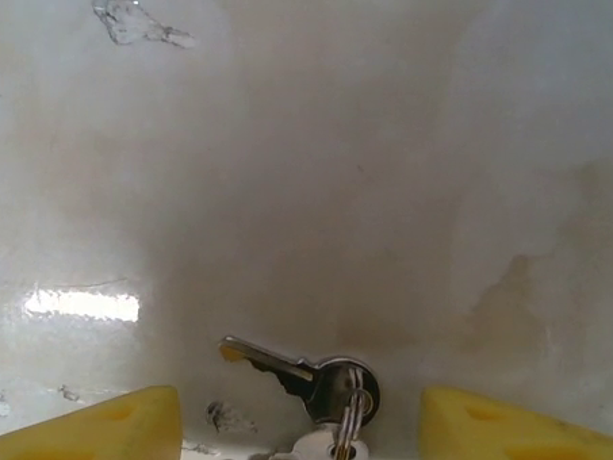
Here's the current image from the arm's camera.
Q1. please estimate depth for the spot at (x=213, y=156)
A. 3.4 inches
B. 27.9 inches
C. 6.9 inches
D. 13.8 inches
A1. A

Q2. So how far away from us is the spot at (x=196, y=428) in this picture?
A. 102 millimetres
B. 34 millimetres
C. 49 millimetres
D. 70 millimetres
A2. A

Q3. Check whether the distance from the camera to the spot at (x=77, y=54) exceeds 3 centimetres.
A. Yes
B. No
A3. A

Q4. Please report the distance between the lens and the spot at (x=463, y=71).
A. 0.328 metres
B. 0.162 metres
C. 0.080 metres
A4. C

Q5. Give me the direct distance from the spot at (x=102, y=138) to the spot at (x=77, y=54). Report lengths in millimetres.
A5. 14 millimetres

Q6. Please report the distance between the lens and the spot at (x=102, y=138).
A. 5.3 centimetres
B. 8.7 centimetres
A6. B

